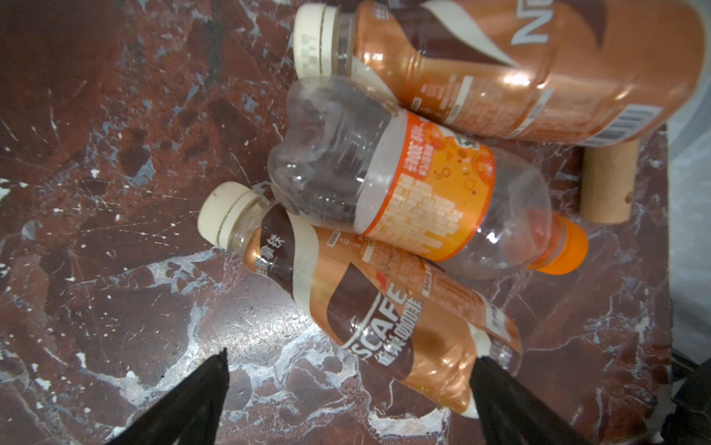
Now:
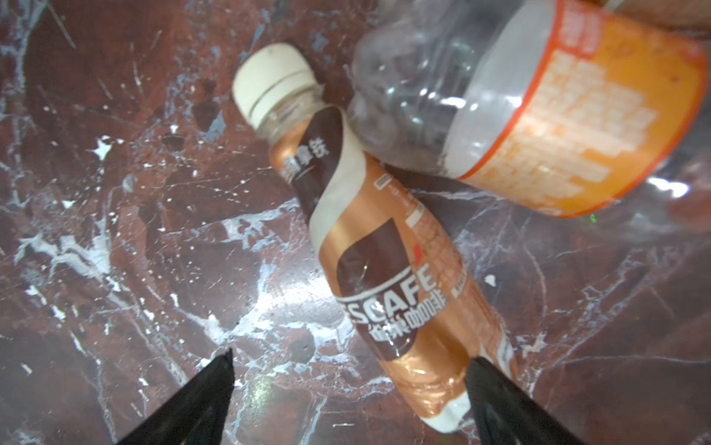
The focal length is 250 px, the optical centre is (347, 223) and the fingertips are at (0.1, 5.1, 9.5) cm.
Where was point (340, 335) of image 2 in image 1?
[277, 372]
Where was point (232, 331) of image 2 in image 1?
[155, 387]
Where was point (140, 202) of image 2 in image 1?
[43, 250]
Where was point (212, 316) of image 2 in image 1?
[130, 372]
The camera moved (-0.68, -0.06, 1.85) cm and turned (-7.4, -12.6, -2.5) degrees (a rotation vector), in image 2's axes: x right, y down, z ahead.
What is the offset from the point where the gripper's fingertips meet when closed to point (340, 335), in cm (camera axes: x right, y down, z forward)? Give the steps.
In image 1: (277, 372)
Lens distortion: small, but non-square pixels can throw off triangulation
Depth by eye ≈ 16.9 cm
Right of the camera ≈ -0.5 cm
Down from the camera ≈ 7.0 cm
From the fingertips = (right, down, depth) − fingertips = (-0.5, 7.0, 16.9) − (0.1, 5.1, 9.5) = (-0.6, 1.9, 7.4) cm
Between the fingers? no
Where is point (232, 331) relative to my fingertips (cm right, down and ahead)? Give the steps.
In image 1: (155, 387)
Lens distortion: small
Without the rotation = (155, 387) rotated by (7.4, 12.6, 2.5) degrees = (235, 322)
Shift in y = 322 − 331 = -9 px, too small to triangulate
Depth by eye ≈ 18.0 cm
Right of the camera ≈ -8.3 cm
Down from the camera ≈ 7.2 cm
From the fingertips = (right, down, depth) − fingertips = (-8.3, 7.2, 18.0) − (0.1, 5.1, 9.5) = (-8.4, 2.1, 8.5) cm
Between the fingers? no
